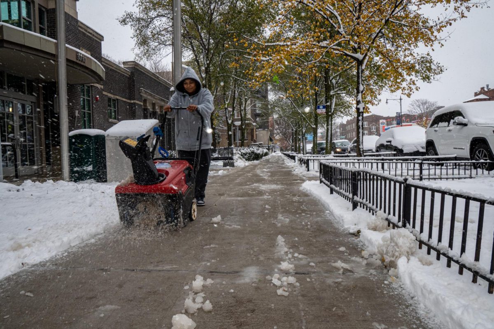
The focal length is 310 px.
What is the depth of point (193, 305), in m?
2.309
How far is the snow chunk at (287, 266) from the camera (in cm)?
302.0
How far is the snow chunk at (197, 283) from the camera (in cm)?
262.1
